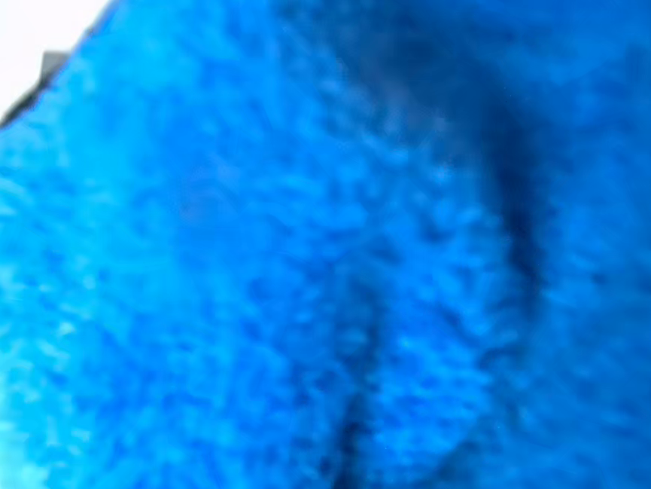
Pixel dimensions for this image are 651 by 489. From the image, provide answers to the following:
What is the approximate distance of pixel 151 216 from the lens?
60mm

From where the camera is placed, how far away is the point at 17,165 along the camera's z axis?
0.063 metres

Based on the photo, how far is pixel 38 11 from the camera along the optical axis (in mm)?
127

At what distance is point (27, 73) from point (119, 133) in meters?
0.085

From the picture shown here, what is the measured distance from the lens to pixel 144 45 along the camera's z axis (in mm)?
61

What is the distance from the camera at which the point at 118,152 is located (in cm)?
6.1

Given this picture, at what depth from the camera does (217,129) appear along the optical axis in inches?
2.39

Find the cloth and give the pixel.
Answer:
(445, 335)

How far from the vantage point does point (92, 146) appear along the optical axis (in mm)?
61

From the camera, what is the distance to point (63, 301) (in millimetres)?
61

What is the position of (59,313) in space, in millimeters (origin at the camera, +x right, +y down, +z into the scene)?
(-35, 8, 61)

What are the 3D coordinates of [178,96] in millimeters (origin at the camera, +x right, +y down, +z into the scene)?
(-18, -17, 61)
